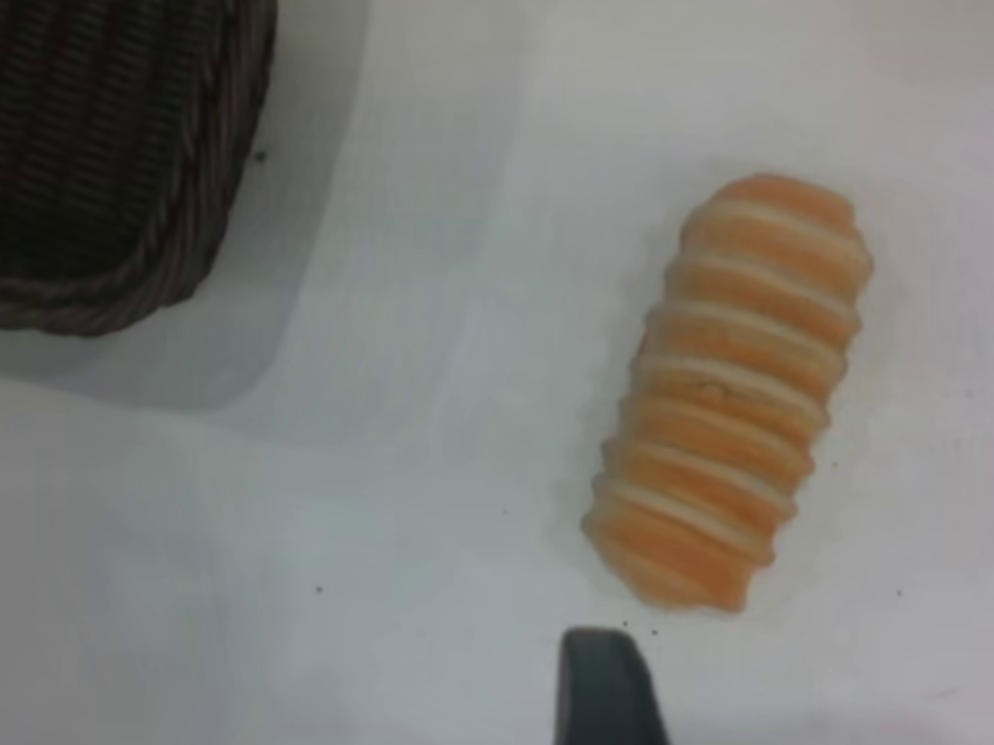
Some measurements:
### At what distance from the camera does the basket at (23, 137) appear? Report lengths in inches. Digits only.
17.9

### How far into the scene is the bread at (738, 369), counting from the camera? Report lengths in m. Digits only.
0.357

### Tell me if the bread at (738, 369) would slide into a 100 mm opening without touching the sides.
yes

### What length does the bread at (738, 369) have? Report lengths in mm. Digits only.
148

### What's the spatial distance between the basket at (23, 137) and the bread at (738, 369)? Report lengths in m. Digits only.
0.288

